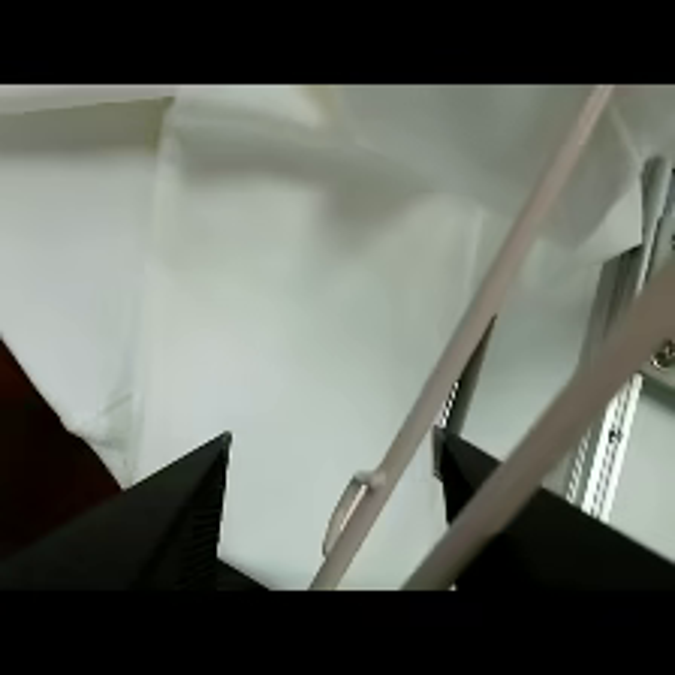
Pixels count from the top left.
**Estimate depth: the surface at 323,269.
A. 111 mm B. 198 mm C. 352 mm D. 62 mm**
C

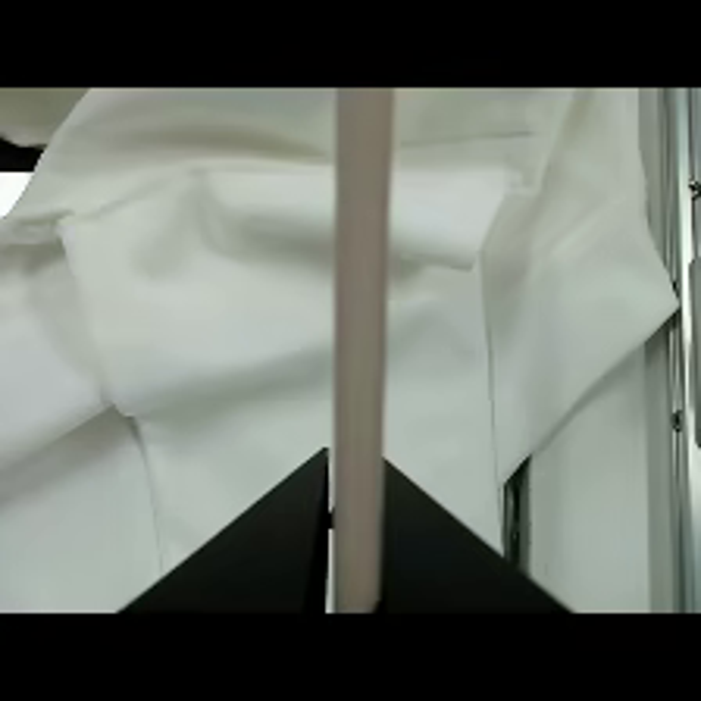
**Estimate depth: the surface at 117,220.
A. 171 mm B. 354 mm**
B

